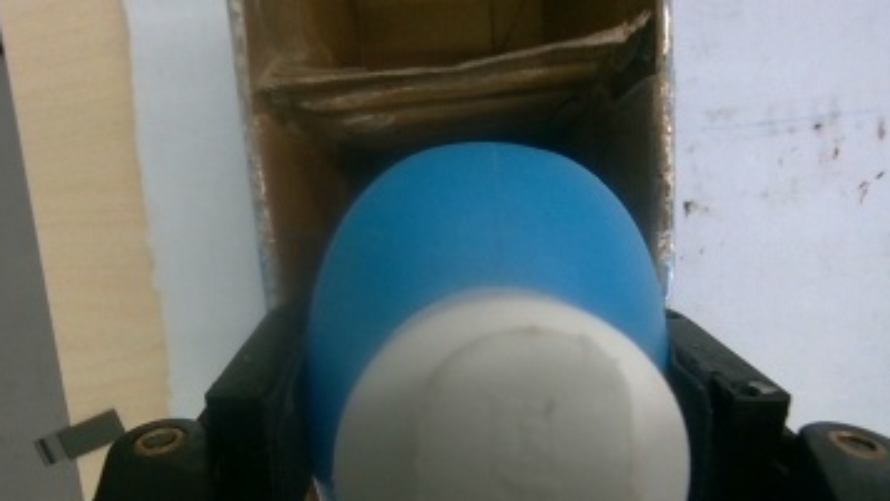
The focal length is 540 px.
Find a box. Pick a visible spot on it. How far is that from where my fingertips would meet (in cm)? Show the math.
Where the fingertips would meet: at (463, 335), depth ≈ 11.4 cm
Box: at (382, 81), depth ≈ 14.4 cm
Forward = object depth − fingertip depth = 14.4 − 11.4 = 3.0 cm
Right of the fingertips ≈ -1.9 cm
Down from the fingertips ≈ -6.6 cm
Total distance = √(forward² + right² + down²) = √(3.0² + (-1.9)² + (-6.6)²) = 7.5 cm
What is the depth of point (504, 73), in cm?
14.6
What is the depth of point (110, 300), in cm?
34.3
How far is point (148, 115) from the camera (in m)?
0.314
